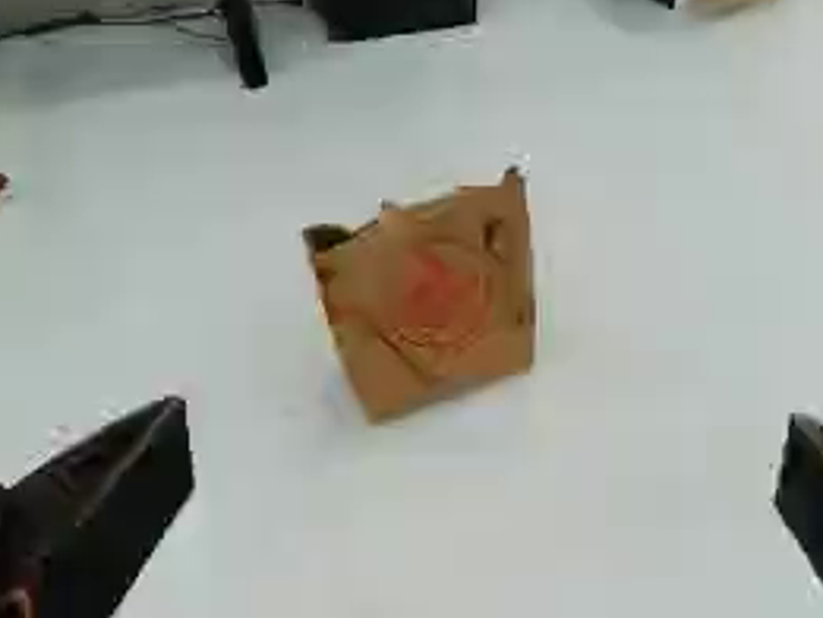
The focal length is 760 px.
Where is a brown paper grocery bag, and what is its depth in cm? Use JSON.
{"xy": [427, 294], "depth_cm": 109.7}
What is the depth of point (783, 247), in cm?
146.6
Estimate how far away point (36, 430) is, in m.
1.11
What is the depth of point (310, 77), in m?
1.96
